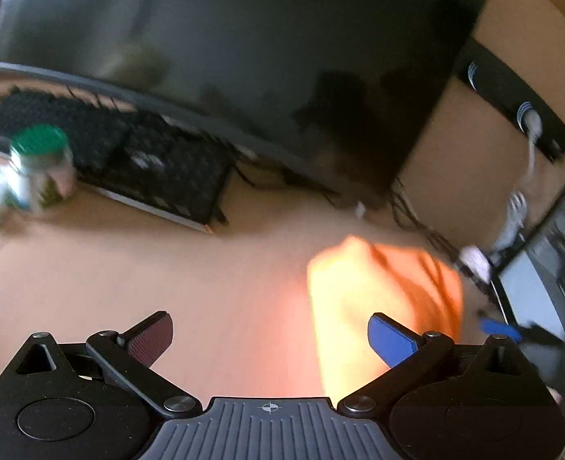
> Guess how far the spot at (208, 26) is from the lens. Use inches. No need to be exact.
Around 11 in.
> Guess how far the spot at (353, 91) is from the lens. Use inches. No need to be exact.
Around 12 in.
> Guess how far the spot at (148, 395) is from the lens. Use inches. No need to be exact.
Around 2 in.
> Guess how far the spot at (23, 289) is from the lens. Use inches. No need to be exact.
Around 8 in.
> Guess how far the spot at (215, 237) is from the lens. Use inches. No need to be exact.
Around 14 in.
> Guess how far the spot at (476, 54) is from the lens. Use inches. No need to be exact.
Around 14 in.
